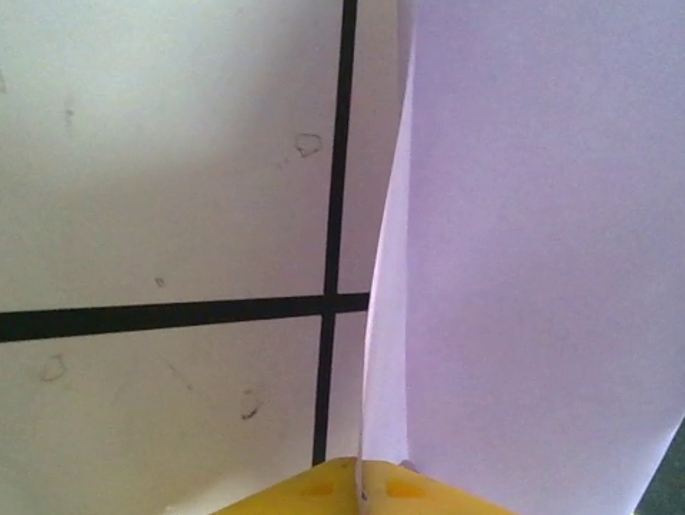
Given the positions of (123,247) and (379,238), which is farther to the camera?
(379,238)

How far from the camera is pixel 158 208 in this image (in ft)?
0.280

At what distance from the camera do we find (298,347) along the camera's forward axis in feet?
0.355

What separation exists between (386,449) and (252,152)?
0.225 ft

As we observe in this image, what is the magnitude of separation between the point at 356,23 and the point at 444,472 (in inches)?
3.86

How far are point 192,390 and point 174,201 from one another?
0.101 ft

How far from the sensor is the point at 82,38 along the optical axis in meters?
0.076

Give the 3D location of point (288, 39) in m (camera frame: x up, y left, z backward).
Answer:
(0.038, 0.009, -0.100)

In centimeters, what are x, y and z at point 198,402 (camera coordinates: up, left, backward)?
(-2.4, 2.4, -9.3)

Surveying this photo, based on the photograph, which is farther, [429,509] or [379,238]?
[379,238]

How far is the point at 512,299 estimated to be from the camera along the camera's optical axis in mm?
119

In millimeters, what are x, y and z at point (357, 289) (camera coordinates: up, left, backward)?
(-7, -3, -119)

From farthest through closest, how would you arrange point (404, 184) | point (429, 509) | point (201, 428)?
point (404, 184) → point (201, 428) → point (429, 509)

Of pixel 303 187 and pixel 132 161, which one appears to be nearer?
pixel 132 161

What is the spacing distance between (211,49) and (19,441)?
0.206 ft

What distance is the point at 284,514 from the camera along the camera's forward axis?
71mm

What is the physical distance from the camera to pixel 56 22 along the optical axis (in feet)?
0.240

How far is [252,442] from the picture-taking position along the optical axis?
0.102 metres

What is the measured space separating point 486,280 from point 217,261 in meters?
0.056

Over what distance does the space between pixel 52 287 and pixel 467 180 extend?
76 mm

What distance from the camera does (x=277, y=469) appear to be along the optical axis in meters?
0.107

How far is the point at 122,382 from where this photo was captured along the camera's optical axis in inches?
3.29

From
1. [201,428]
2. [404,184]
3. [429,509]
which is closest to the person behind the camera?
[429,509]
